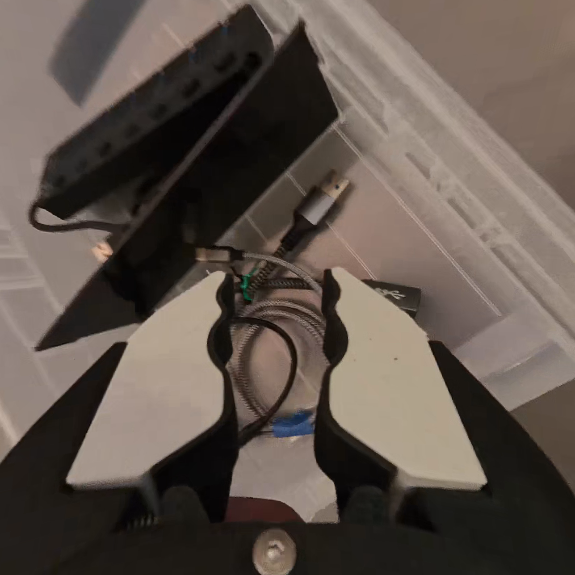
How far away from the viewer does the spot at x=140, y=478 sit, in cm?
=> I'd estimate 5.9 cm.
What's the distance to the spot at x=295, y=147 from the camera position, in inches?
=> Close to 7.5 in.
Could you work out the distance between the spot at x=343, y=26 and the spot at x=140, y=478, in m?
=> approx 0.118 m
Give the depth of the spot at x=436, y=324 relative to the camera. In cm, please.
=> Somewhere near 18.7 cm.
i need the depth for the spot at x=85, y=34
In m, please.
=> It's 0.255 m away.
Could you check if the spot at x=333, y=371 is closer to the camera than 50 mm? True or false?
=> false
